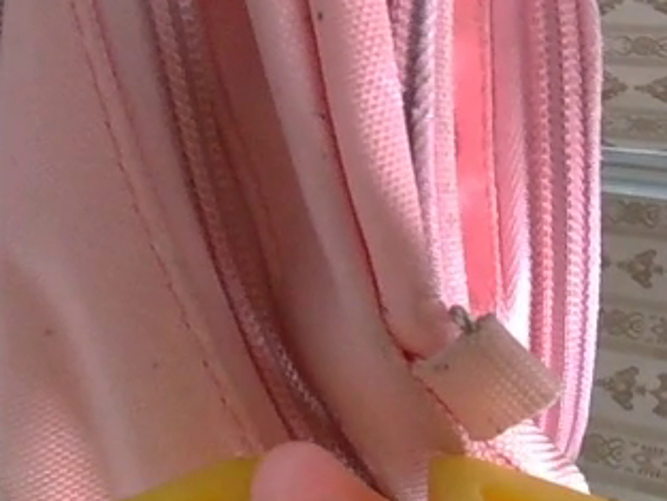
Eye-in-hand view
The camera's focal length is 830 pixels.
Q1. Can you tell how far the surface at (378,90) is from the camera?
A1. About 9.2 centimeters.

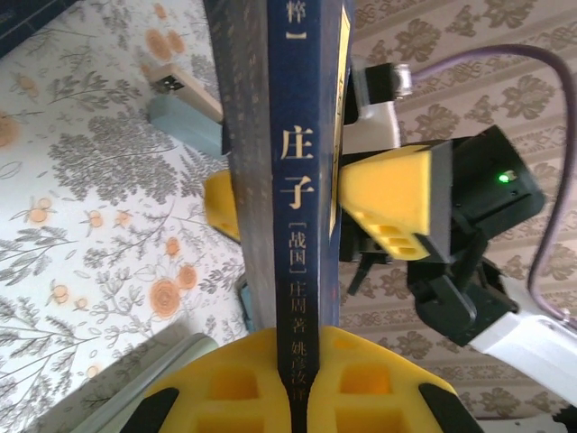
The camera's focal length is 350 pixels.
Q2. Can you tell how far the surface at (92,357) is from the camera?
A2. About 27.8 centimeters.

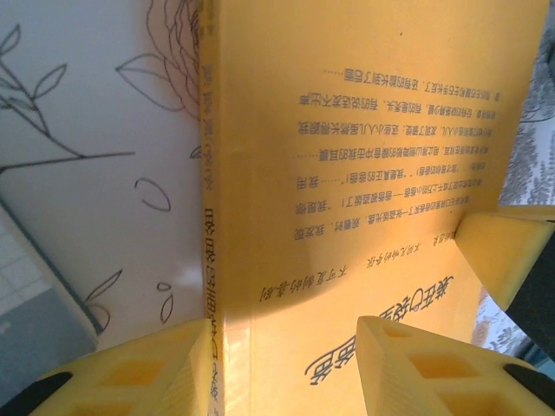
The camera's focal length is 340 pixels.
Q3. Can you tell how far the surface at (35,55) is from the camera?
A3. About 6.4 centimeters.

